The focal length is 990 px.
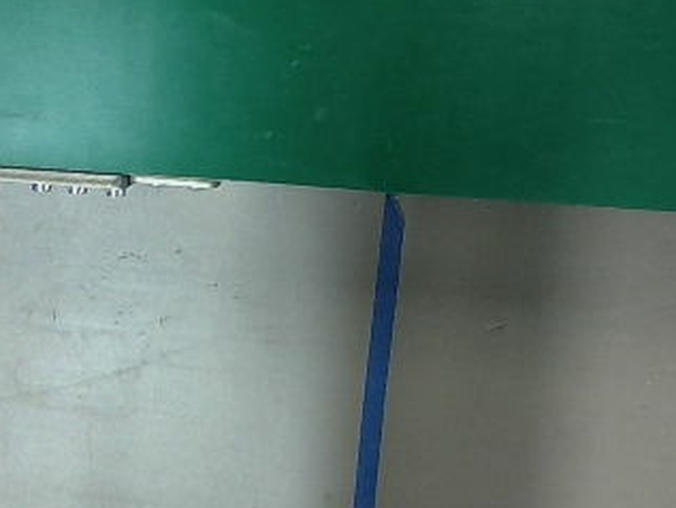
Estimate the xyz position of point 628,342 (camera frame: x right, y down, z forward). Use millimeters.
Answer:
(133, 40, 463)

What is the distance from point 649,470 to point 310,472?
0.522ft

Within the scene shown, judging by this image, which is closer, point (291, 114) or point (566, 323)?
point (291, 114)

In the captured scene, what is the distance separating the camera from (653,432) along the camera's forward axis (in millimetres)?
472

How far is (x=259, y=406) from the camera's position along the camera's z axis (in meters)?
0.464

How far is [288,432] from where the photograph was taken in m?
0.467

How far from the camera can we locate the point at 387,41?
14.43 inches

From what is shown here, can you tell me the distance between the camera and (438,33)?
0.367m

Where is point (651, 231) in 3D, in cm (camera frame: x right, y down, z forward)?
(14.2, -1.0, 45.2)

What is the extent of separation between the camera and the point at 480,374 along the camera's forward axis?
0.464m

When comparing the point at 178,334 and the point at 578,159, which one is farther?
the point at 178,334

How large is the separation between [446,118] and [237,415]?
18.0 centimetres

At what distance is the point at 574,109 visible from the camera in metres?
0.373

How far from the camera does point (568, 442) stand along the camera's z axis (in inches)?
18.57

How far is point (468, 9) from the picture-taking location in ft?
1.198

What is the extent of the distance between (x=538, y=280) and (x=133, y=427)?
7.86 inches

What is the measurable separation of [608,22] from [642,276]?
13.7 cm

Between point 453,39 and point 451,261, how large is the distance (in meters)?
0.120

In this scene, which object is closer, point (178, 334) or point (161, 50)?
point (161, 50)

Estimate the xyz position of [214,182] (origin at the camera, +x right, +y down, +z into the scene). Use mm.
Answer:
(-47, -27, 376)

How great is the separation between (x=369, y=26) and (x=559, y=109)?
78mm
